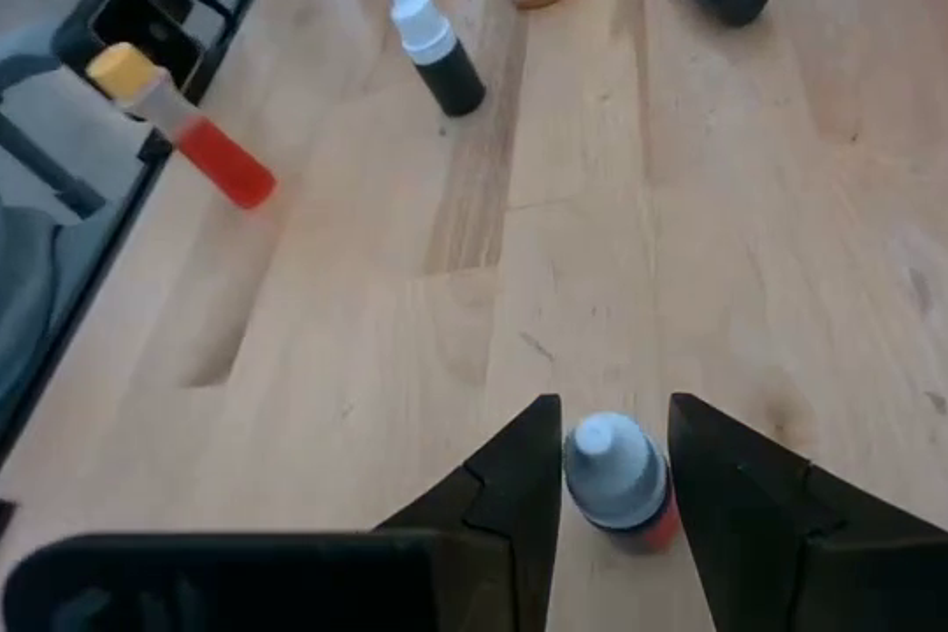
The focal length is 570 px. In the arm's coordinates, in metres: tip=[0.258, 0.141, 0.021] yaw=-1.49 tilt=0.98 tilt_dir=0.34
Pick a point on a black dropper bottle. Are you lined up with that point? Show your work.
Black dropper bottle: at (432, 44)
Spot straight below the gripper: (645, 457)
Error right in the picture ≈ -0.055 m
Error up in the picture ≈ 0.140 m
Picture right, in the arm's axes = (cos(yaw), sin(yaw)) = (cos(-1.49), sin(-1.49)) = (0.081, -0.997)
Picture up, in the arm's axes = (-sin(yaw), cos(yaw)) = (0.997, 0.081)
Move = error right * picture right + error up * picture up = -0.055 * (0.081, -0.997) + 0.140 * (0.997, 0.081) = (0.135, 0.066) m
Target = tip + move = (0.258, 0.141) + (0.135, 0.066) = (0.393, 0.207) m
Distance to move = sqrt(0.135^2 + 0.066^2) = 0.150 m
Lined up (within 0.02 m)? 0.150 >= 0.02, so no
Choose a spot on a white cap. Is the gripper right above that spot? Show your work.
White cap: at (615, 466)
Spot straight below the gripper: (645, 457)
Error right in the picture ≈ 0.002 m
Error up in the picture ≈ -0.013 m
Picture right, in the arm's axes = (cos(yaw), sin(yaw)) = (cos(-1.49), sin(-1.49)) = (0.081, -0.997)
Picture up, in the arm's axes = (-sin(yaw), cos(yaw)) = (0.997, 0.081)
Move = error right * picture right + error up * picture up = 0.002 * (0.081, -0.997) + (-0.013) * (0.997, 0.081) = (-0.013, -0.003) m
Target = tip + move = (0.258, 0.141) + (-0.013, -0.003) = (0.245, 0.138) m
Distance to move = sqrt((-0.013)^2 + (-0.003)^2) = 0.013 m
Lined up (within 0.02 m)? 0.013 < 0.02, so yes
